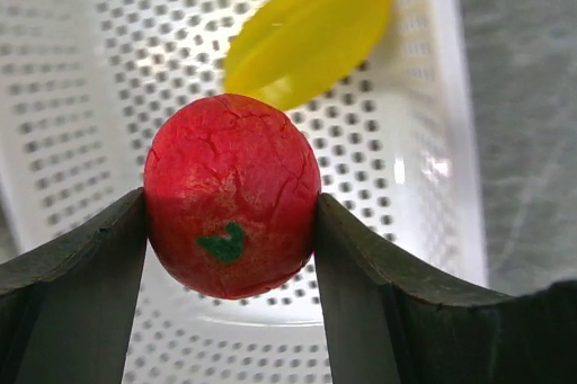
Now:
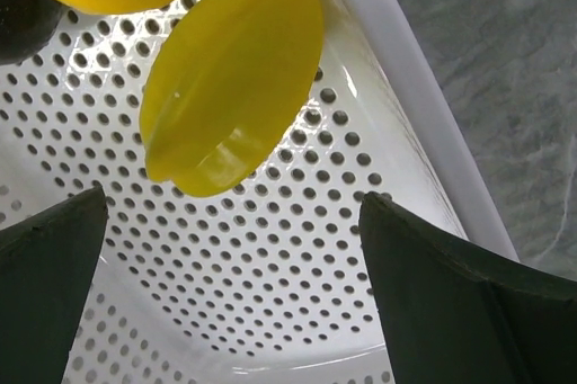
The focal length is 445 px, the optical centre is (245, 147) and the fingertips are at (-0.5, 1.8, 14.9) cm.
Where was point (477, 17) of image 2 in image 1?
[490, 61]
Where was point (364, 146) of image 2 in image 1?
[380, 136]
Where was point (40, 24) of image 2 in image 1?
out of view
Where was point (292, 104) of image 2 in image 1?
[335, 70]
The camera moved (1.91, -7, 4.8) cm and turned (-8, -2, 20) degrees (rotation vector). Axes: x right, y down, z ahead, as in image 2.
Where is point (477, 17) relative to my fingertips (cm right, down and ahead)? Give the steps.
Same point in image 1: (490, 61)
Lens distortion: small
Without the rotation = (490, 61) rotated by (8, 2, -20) degrees = (465, -96)
Parallax in y = -96 - 17 = -113 px
Pixels from centre = -96 - 147 = -243 px
Depth = (focal length * move down - pixels from centre * move ahead) / parallax = (445 * (-7) - (-243) * 4.8) / (-113) = (-3115 - (-1166.4)) / (-113) = -1948.6 / (-113) = 17.2 cm
Right of the camera = (x - centre x) * depth / focal length = (477 - 245) * 17.2 / 445 = 9.0 cm
Down from the camera = (y - centre y) * depth / focal length = (17 - 147) * 17.2 / 445 = -5.0 cm
Offset = (right, down, depth) - fingertips = (9.0, -5.0, 17.2) - (-0.5, 1.8, 14.9) = (9.5, -6.8, 2.3) cm
Between the fingers? no
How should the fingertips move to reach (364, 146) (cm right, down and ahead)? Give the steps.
Same point in image 1: (380, 136)
Lens distortion: small
Without the rotation = (380, 136) rotated by (8, 2, -20) degrees = (377, 24)
Parallax in y = 24 - 146 = -122 px
Pixels from centre = 24 - 147 = -123 px
Depth = (focal length * move down - pixels from centre * move ahead) / parallax = (445 * (-7) - (-123) * 4.8) / (-122) = (-3115 - (-590.4)) / (-122) = -2524.6 / (-122) = 20.7 cm
Right of the camera = (x - centre x) * depth / focal length = (364 - 245) * 20.7 / 445 = 5.5 cm
Down from the camera = (y - centre y) * depth / focal length = (146 - 147) * 20.7 / 445 = 0.0 cm
Offset = (right, down, depth) - fingertips = (5.5, 0.0, 20.7) - (-0.5, 1.8, 14.9) = (6.0, -1.8, 5.8) cm
Between the fingers? no
